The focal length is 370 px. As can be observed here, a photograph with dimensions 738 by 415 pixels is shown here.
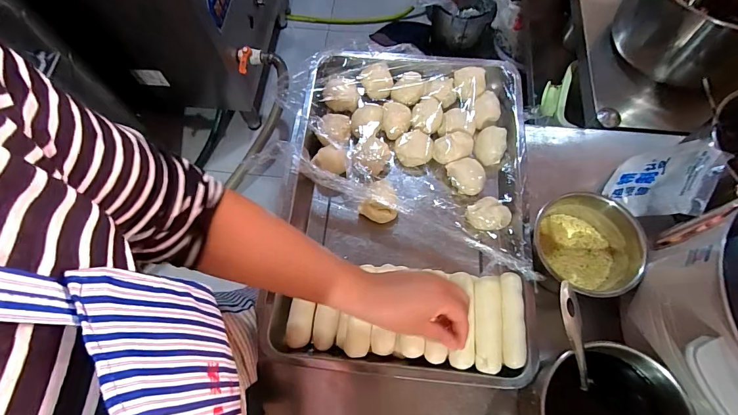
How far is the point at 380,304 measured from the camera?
1.234 feet

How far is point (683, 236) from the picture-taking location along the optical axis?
0.425 metres

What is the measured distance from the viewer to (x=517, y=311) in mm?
466

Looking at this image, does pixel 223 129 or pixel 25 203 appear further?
pixel 223 129

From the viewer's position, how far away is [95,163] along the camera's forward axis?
0.227 m

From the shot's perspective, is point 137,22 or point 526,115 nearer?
point 526,115

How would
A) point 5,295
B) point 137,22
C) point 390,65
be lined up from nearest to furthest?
point 5,295 → point 390,65 → point 137,22

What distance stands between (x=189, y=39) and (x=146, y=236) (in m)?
1.270

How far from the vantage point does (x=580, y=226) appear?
541 millimetres

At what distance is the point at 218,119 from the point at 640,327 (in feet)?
5.084

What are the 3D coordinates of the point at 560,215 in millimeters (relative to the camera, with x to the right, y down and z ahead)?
(283, 11, 547)

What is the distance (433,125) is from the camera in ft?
1.941

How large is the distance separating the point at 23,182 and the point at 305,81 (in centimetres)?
49.0

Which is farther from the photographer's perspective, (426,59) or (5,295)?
(426,59)

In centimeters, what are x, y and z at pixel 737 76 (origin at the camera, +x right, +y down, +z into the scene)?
(62.8, -22.3, 63.1)

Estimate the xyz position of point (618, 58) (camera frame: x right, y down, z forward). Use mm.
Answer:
(498, -298, 739)

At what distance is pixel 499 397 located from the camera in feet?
1.575

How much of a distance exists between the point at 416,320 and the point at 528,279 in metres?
0.195

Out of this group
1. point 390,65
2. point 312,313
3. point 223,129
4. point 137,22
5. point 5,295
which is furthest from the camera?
point 223,129

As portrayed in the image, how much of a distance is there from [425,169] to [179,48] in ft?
3.917

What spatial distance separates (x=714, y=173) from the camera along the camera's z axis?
17.27 inches

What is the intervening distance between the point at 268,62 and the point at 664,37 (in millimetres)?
1169

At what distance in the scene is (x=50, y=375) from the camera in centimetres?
16.5
